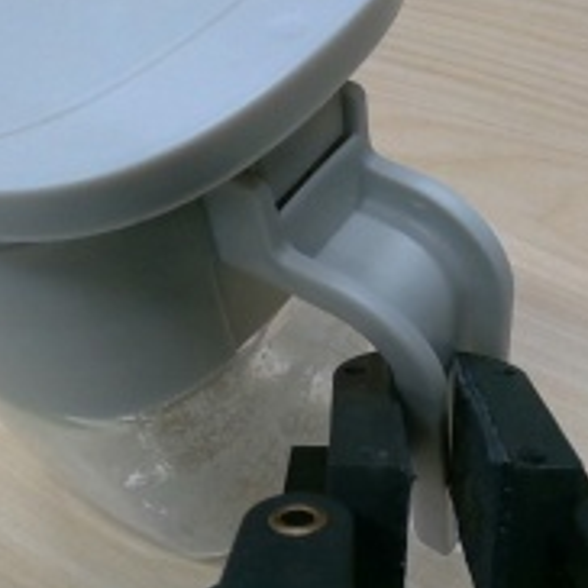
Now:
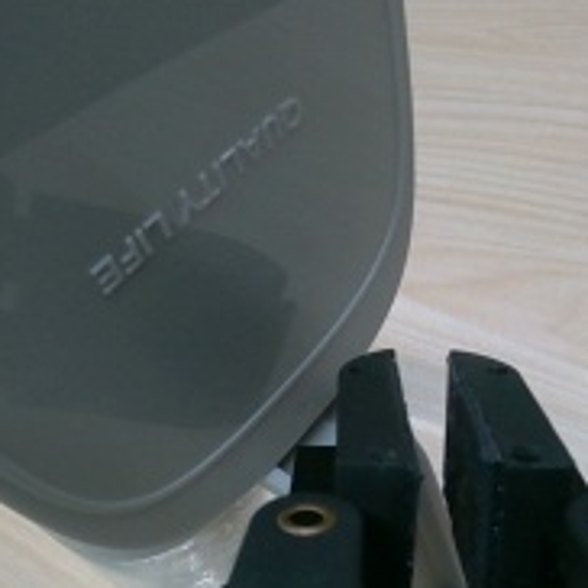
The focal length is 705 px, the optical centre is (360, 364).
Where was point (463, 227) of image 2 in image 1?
[447, 101]
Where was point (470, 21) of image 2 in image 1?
out of view
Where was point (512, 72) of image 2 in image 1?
out of view
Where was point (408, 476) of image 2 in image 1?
on the gripper
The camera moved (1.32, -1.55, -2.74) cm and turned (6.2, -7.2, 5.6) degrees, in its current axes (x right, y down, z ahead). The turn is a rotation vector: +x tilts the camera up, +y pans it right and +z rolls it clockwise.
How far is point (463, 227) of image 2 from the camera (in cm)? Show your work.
Same point in image 1: (447, 101)
Lens distortion: small
With the camera's turn undone = (447, 101) rotated by (-6.2, 7.2, -5.6) degrees = (512, 169)
Shift in y = 169 - 227 = -58 px
Pixels from centre = 169 - 364 = -195 px
Depth = (focal length × move down - pixels from centre × move ahead) / shift = (705 × (-1.55) - (-195) × (-2.74)) / (-58) = (-1092.75 - 534.3) / (-58) = -1627.05 / (-58) = 28.1 cm
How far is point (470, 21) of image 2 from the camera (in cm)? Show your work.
Same point in image 1: out of view, so can't triangulate
Estimated depth ≈ 38.4 cm
